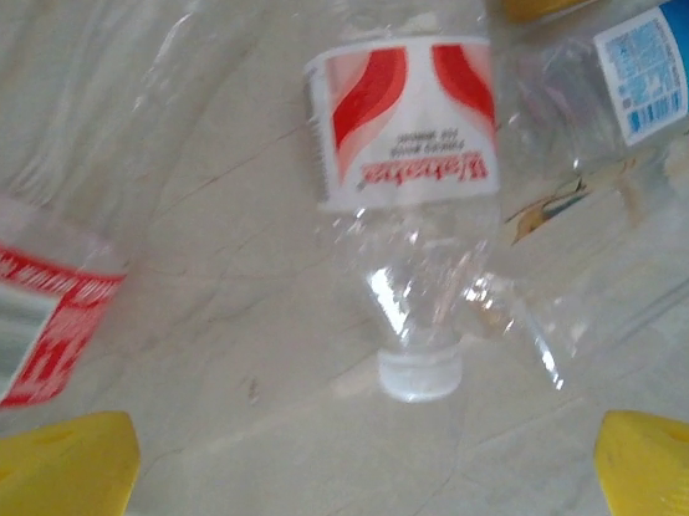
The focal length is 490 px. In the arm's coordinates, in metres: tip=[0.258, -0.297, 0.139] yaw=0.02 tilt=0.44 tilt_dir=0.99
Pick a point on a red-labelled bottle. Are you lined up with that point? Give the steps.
Red-labelled bottle: at (26, 313)
Where the gripper would land: (291, 309)
Offset right in the picture ≈ -0.079 m
Offset up in the picture ≈ 0.015 m
Picture right, in the arm's axes = (cos(yaw), sin(yaw)) = (cos(0.02), sin(0.02)) = (1.000, 0.020)
Picture up, in the arm's axes = (-sin(yaw), cos(yaw)) = (-0.020, 1.000)
Move = offset right · picture right + offset up · picture up = -0.079 · (1.000, 0.020) + 0.015 · (-0.020, 1.000) = (-0.079, 0.013) m
Target = tip + move = (0.258, -0.297) + (-0.079, 0.013) = (0.179, -0.284) m
Distance to move = √((-0.079)² + 0.013²) = 0.080 m
Lined up (within 0.02 m)? 0.080 ≥ 0.02, so no
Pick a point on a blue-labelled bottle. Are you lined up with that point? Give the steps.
Blue-labelled bottle: at (682, 59)
Where the gripper would land: (291, 309)
Offset right in the picture ≈ 0.133 m
Offset up in the picture ≈ 0.094 m
Picture right, in the arm's axes = (cos(yaw), sin(yaw)) = (cos(0.02), sin(0.02)) = (1.000, 0.020)
Picture up, in the arm's axes = (-sin(yaw), cos(yaw)) = (-0.020, 1.000)
Move = offset right · picture right + offset up · picture up = 0.133 · (1.000, 0.020) + 0.094 · (-0.020, 1.000) = (0.131, 0.097) m
Target = tip + move = (0.258, -0.297) + (0.131, 0.097) = (0.389, -0.200) m
Distance to move = √(0.131² + 0.097²) = 0.163 m
Lined up (within 0.02 m)? 0.163 ≥ 0.02, so no
